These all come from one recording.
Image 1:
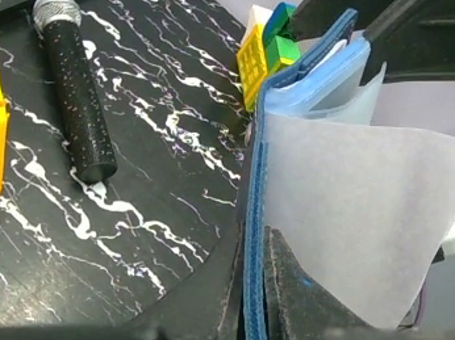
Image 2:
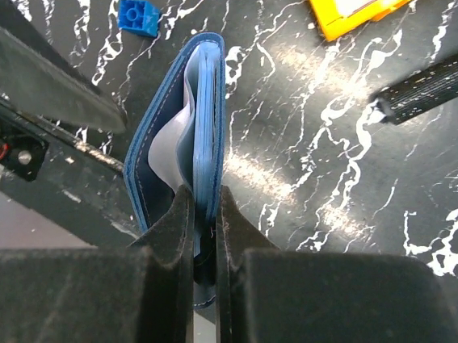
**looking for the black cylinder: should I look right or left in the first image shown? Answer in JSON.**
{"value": "left"}

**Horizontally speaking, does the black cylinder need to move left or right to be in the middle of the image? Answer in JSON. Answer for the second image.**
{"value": "left"}

